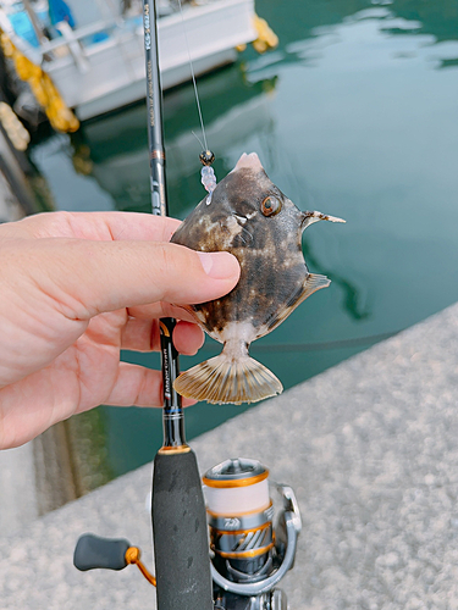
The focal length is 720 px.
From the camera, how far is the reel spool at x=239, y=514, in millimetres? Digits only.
319
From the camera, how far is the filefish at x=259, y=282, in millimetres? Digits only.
275
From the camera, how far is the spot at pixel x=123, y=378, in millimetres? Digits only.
380
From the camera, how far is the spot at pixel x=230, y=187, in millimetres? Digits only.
279
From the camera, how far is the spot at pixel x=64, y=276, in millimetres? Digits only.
258
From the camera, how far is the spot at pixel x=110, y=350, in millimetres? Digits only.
372
